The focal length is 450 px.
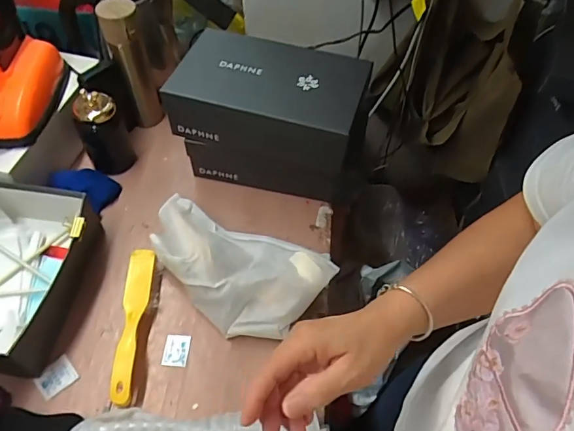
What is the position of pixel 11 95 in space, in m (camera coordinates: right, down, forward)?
(-0.427, -0.186, 0.694)

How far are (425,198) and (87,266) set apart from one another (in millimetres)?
890

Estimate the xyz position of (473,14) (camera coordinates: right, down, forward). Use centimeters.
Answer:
(35.6, -38.4, 85.5)

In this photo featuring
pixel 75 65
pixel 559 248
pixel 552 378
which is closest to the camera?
pixel 552 378

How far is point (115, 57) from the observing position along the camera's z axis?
77.4 centimetres

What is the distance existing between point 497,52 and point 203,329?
711 mm

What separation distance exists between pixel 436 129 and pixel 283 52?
396mm

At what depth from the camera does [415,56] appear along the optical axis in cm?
86.7

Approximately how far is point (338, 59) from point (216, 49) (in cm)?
19.9

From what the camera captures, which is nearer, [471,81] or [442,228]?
[471,81]

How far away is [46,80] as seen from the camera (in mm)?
761

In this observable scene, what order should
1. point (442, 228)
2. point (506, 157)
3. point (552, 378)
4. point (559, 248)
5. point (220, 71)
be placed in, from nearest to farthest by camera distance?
point (552, 378) → point (559, 248) → point (220, 71) → point (506, 157) → point (442, 228)

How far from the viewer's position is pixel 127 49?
761 millimetres

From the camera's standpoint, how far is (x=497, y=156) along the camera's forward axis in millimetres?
927

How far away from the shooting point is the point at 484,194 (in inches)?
39.01

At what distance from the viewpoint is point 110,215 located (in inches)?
29.98

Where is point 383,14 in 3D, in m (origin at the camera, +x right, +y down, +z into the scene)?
(0.189, -0.394, 0.877)

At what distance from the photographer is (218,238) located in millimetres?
692

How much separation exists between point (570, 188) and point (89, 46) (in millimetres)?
879

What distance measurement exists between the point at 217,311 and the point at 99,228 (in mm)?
263

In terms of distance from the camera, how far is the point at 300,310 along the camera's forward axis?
0.650m

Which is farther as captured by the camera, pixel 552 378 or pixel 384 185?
pixel 384 185

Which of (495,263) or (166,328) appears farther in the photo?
(166,328)
